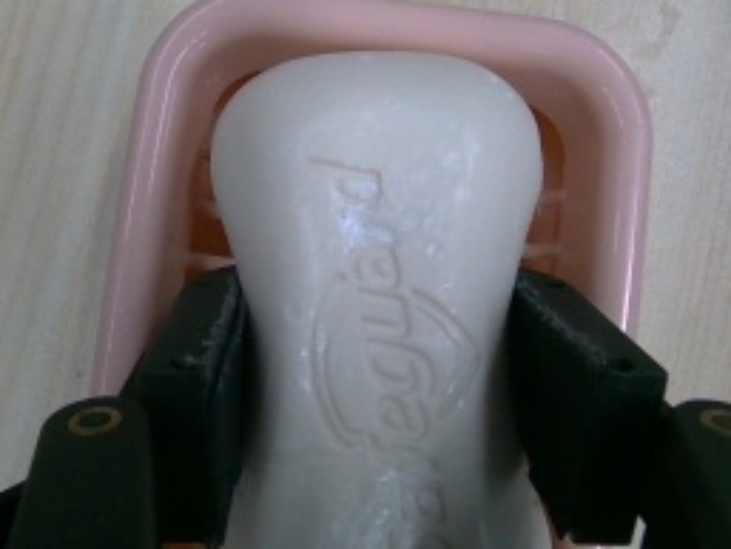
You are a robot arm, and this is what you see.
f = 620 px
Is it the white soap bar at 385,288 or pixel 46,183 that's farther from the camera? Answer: pixel 46,183
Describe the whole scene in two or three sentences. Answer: A white bar of soap with lettering pressed into its top lies over a pink dish with an orange inside. Two black gripper jaws sit on either side of the bar. The dish rests on a pale surface with a wood-like grain.
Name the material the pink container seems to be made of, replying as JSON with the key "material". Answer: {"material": "plastic"}
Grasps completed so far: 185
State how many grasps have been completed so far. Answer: So far, 185 grasps have been completed.
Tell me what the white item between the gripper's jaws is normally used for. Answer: It is a bar of soap, normally used for washing hands and skin.
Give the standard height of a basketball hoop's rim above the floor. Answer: A standard basketball rim is 10 feet, or about 3.05 metres, above the floor.
